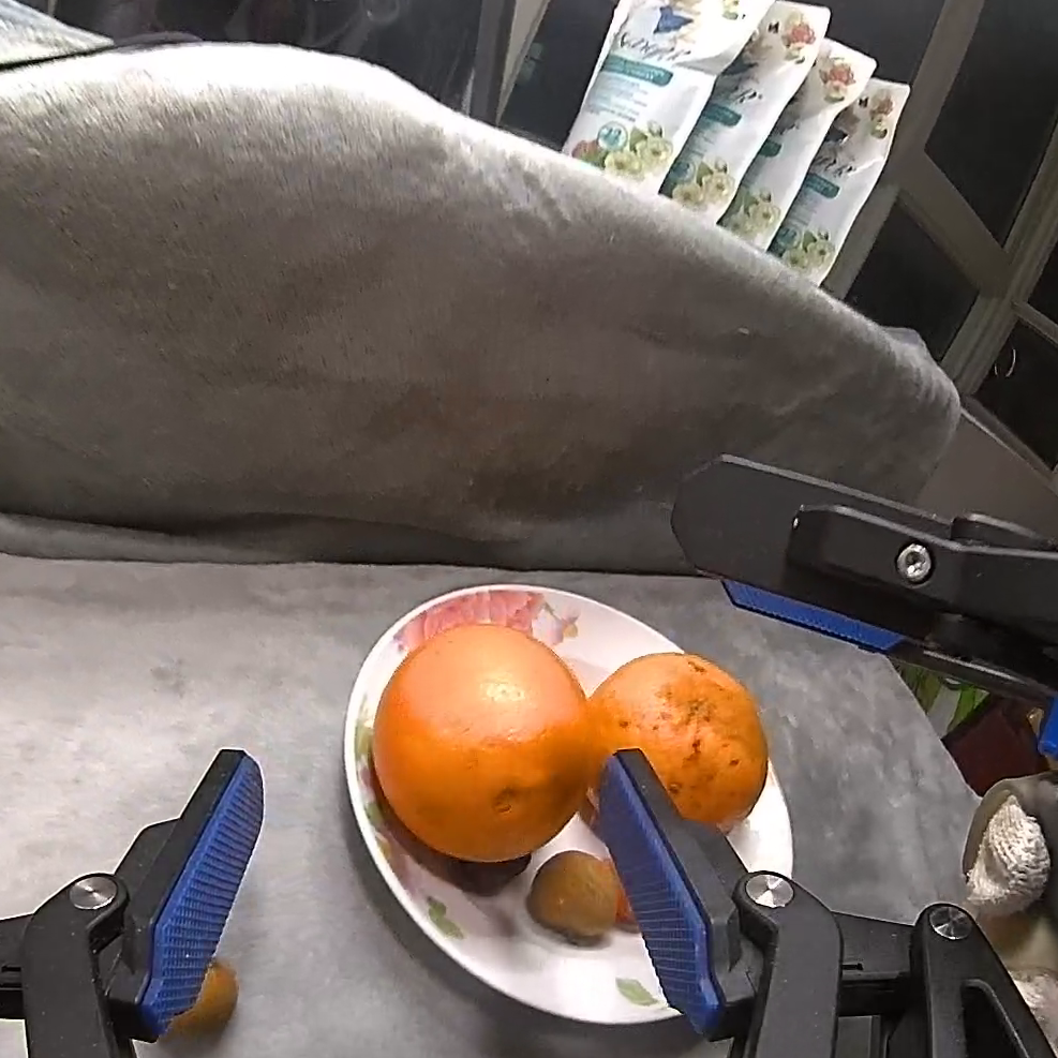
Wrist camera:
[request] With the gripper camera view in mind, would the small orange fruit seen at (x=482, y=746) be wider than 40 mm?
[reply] Yes.
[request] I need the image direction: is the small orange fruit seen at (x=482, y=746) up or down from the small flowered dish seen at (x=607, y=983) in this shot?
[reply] Up.
